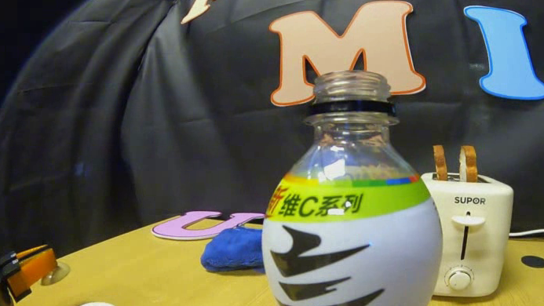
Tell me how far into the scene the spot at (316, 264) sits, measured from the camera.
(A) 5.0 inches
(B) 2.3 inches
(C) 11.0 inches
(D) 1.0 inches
B
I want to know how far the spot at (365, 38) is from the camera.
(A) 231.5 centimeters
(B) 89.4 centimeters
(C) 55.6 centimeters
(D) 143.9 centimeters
C
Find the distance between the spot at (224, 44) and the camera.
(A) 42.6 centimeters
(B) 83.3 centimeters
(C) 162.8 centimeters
B
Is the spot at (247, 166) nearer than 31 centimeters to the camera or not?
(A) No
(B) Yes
A
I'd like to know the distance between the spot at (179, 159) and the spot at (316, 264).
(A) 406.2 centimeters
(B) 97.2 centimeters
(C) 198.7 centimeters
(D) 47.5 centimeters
B
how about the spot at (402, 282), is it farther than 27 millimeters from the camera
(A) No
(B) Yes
B
